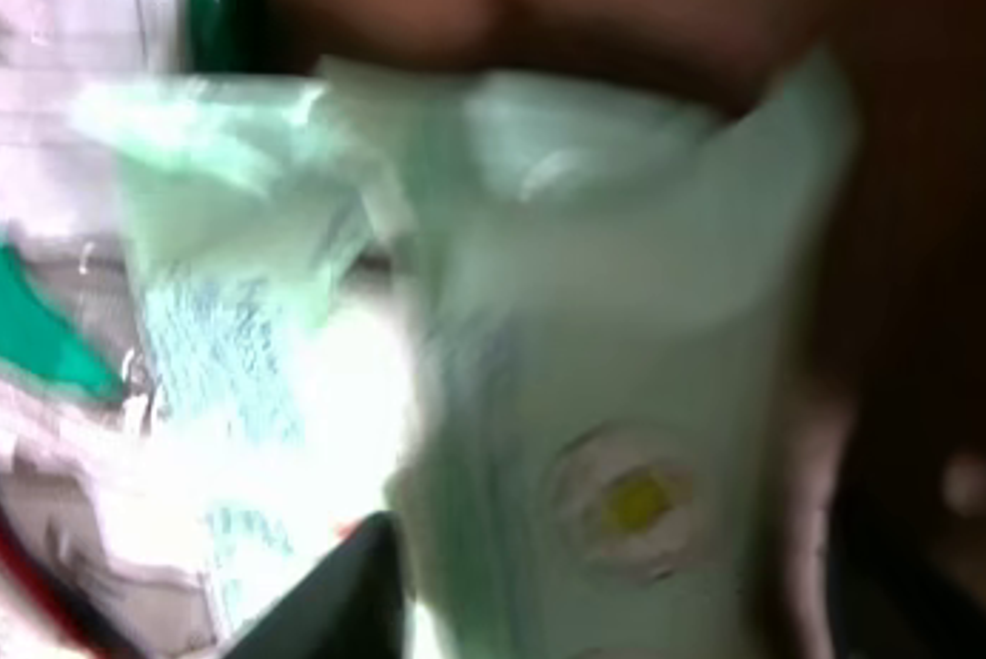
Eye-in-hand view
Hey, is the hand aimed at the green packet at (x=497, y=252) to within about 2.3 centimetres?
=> nope
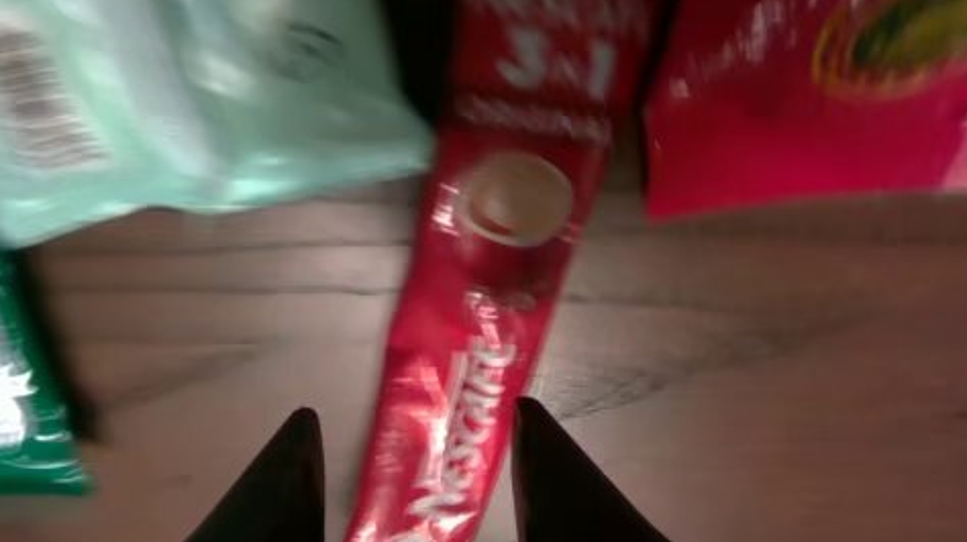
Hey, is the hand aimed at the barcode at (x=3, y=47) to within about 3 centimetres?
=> nope
